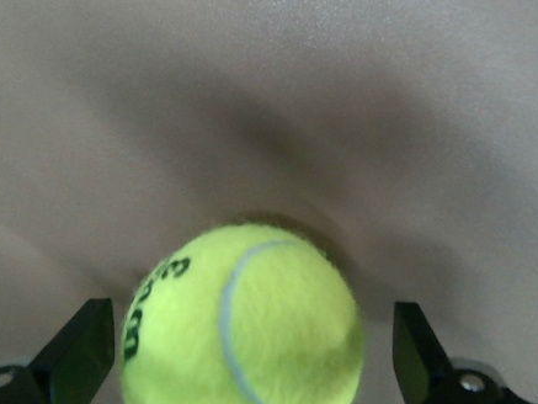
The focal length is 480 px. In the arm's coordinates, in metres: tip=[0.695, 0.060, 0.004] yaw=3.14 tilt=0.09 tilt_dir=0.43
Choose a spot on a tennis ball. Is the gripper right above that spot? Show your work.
Tennis ball: pixel (244, 331)
Where the gripper would land: (258, 313)
Gap right in the picture ≈ 0.003 m
Gap up in the picture ≈ 0.019 m, after correcting for the viewing angle (in raw pixels, the point is below the landing spot)
Picture right, in the arm's axes = (cos(yaw), sin(yaw)) = (cos(3.14), sin(3.14)) = (-1.000, 0.002)
Picture up, in the arm's axes = (-sin(yaw), cos(yaw)) = (-0.002, -1.000)
Move = gap right * picture right + gap up * picture up = 0.003 * (-1.000, 0.002) + 0.019 * (-0.002, -1.000) = (-0.003, -0.019) m
Target = tip + move = (0.695, 0.060) + (-0.003, -0.019) = (0.692, 0.041) m
Distance to move = sqrt((-0.003)^2 + (-0.019)^2) = 0.019 m
Lined up (within 0.02 m)? 0.019 < 0.02, so yes
